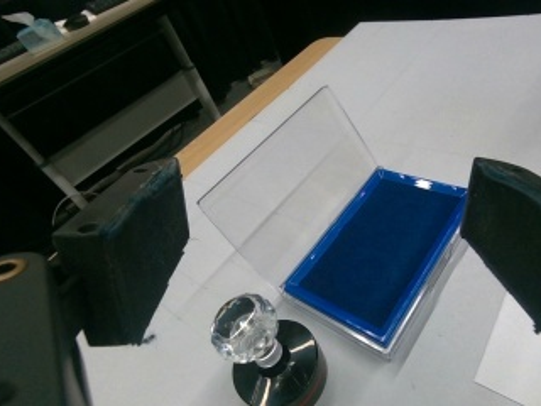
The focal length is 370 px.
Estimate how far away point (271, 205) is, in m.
0.26
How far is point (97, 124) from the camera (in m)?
1.53
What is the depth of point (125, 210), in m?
0.07
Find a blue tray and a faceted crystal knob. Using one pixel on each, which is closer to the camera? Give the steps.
Blue tray: pixel (359, 278), depth ≈ 24.4 cm
Faceted crystal knob: pixel (244, 327), depth ≈ 17.8 cm
Depths: 17.8 < 24.4
Closer to the camera: faceted crystal knob
